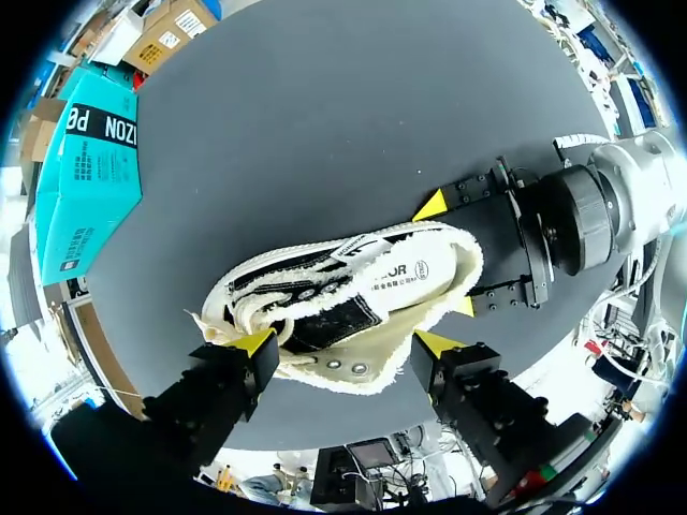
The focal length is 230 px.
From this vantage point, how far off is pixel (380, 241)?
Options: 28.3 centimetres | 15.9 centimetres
15.9 centimetres
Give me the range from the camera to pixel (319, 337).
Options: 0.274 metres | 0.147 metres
0.147 metres
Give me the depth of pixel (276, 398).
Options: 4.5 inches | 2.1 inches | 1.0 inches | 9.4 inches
9.4 inches
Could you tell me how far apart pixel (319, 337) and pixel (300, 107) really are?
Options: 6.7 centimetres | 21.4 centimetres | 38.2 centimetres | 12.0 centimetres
21.4 centimetres
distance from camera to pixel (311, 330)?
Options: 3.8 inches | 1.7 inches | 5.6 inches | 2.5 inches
5.6 inches
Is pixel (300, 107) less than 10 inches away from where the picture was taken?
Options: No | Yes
Yes
